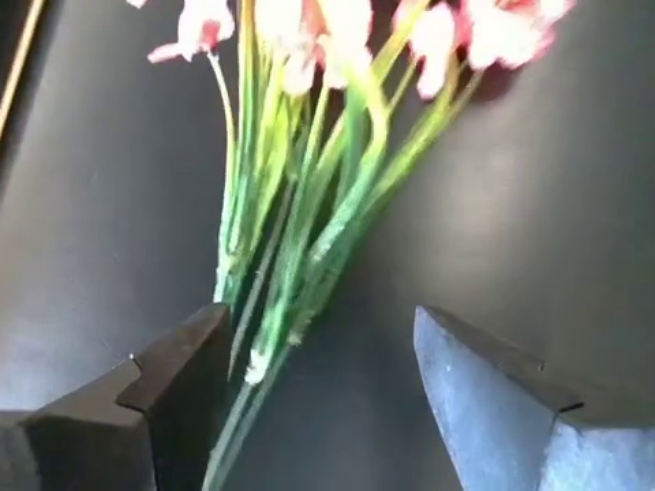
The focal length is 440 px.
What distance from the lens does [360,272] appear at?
16.3 cm

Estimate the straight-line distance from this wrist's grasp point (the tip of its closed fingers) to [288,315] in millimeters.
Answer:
48

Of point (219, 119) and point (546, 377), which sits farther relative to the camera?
point (219, 119)

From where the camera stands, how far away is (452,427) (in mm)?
89

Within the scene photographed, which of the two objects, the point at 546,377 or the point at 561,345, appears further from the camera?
the point at 561,345

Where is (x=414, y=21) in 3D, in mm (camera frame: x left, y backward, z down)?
(-27, -145, -72)

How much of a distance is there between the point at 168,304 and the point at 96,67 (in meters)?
0.109

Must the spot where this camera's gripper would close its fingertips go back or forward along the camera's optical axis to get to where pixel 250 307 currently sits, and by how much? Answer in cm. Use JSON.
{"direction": "forward", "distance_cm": 4.7}

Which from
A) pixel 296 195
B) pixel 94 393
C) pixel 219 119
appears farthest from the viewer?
pixel 219 119

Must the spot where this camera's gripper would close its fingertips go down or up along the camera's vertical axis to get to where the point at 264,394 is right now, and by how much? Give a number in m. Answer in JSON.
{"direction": "down", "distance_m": 0.036}

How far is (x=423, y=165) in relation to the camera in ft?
0.537

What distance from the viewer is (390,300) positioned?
161 millimetres

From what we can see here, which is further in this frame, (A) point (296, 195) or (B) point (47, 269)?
(B) point (47, 269)

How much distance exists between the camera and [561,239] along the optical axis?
0.157 meters

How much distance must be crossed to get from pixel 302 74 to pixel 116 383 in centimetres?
11.7

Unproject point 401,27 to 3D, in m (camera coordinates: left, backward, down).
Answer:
(-0.024, -0.145, -0.070)

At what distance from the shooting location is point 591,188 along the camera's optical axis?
0.515 ft

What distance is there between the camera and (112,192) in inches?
6.98

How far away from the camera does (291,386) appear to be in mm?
162

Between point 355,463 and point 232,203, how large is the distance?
102mm

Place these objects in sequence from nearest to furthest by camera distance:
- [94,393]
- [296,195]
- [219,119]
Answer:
[94,393] < [296,195] < [219,119]

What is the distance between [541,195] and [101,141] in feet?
0.566

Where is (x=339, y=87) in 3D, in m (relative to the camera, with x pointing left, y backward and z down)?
(-0.004, -0.149, -0.053)

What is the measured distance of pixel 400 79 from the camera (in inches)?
6.12

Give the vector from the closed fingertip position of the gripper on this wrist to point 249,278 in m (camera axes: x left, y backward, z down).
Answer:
(0.028, -0.046, -0.008)

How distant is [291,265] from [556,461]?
0.331ft

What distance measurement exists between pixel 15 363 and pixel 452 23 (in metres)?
0.213
